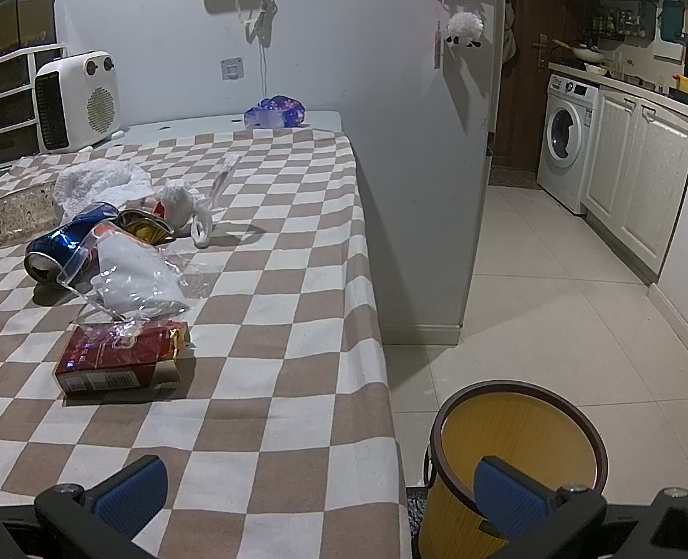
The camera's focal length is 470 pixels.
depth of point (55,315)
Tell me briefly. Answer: Depth: 35.6 cm.
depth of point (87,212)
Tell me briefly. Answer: Depth: 40.8 cm.
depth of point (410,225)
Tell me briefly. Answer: Depth: 132.4 cm.
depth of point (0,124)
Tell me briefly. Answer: Depth: 88.0 cm.
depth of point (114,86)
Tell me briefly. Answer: Depth: 96.2 cm.
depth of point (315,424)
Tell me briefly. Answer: Depth: 25.6 cm.
